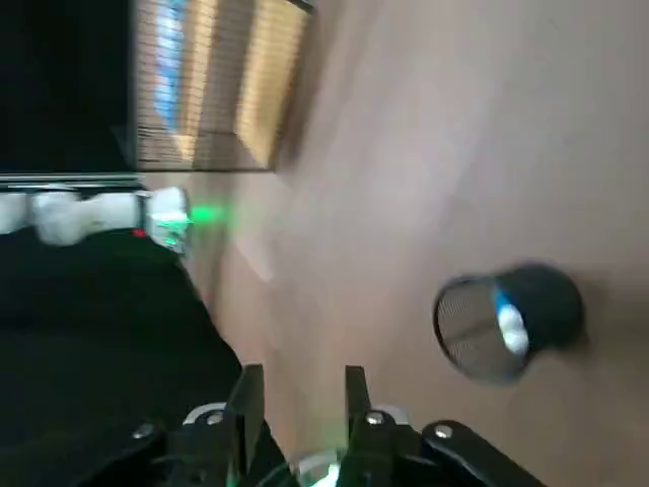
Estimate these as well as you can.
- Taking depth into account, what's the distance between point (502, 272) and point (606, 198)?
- 10.3 centimeters
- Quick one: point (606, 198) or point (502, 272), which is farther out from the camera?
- Point (502, 272)
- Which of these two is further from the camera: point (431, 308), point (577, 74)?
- Point (431, 308)
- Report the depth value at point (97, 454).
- 9.3 centimeters
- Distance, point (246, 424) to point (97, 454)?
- 4.0 centimeters
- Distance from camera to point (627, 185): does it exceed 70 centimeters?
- No
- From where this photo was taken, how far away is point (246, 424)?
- 11.9 centimeters
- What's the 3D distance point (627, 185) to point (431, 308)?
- 23.7 centimeters
